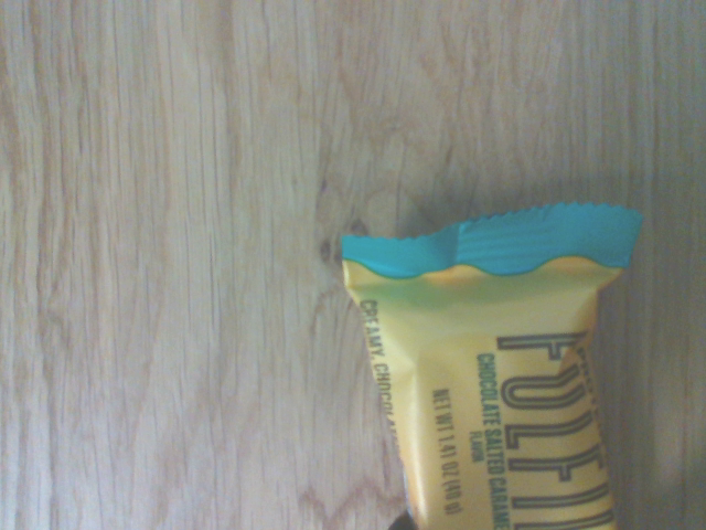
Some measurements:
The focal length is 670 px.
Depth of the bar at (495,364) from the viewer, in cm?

Approximately 11.5 centimetres.

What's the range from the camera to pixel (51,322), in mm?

The camera is 145 millimetres from pixel (51,322).

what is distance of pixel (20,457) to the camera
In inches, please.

That's 5.7 inches.

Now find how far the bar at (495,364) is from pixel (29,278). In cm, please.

Approximately 10.0 centimetres.

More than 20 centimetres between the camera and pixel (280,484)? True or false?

False

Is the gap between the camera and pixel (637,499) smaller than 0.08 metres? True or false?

False

